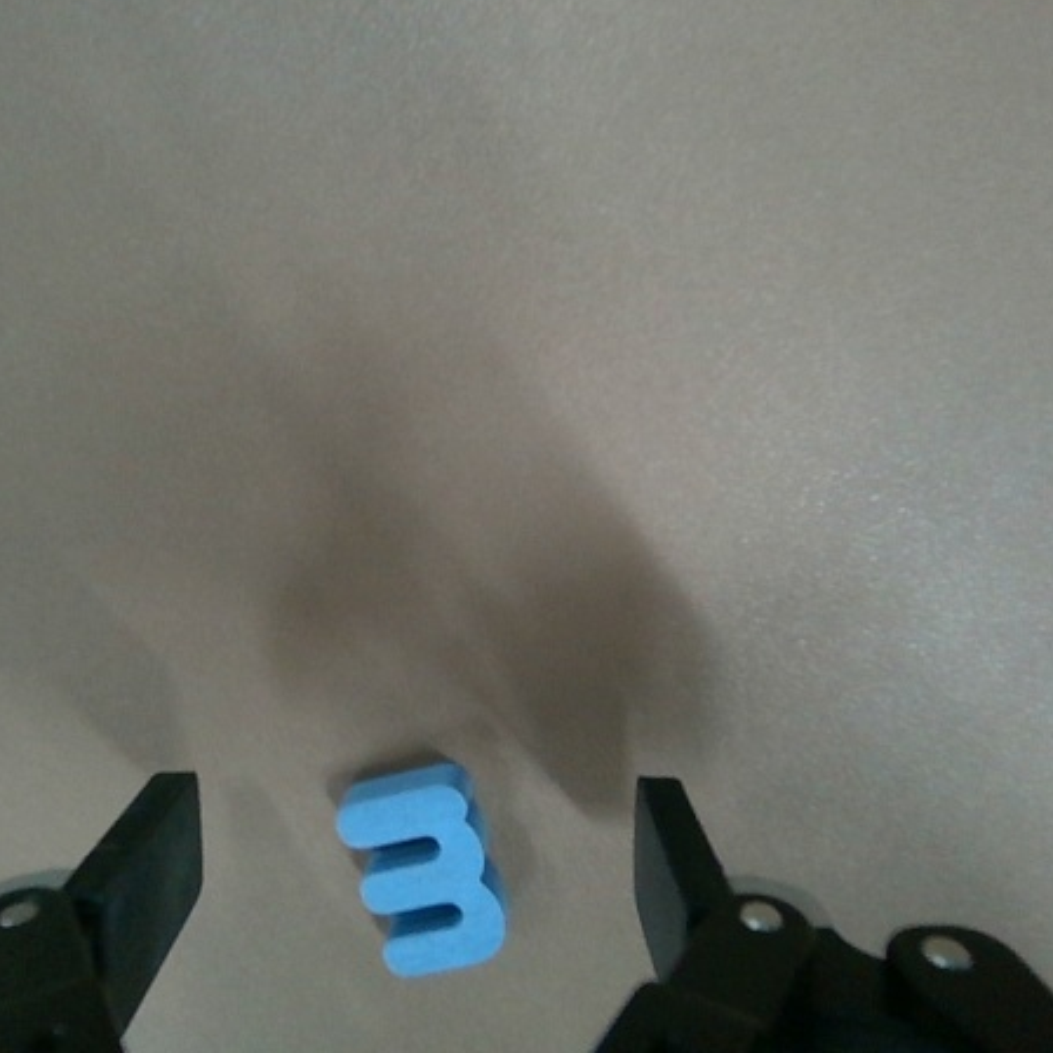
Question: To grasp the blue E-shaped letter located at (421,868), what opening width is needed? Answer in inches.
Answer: 0.9 in

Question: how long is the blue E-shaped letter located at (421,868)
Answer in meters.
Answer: 0.037 m

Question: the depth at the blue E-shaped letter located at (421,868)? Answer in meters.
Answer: 0.159 m

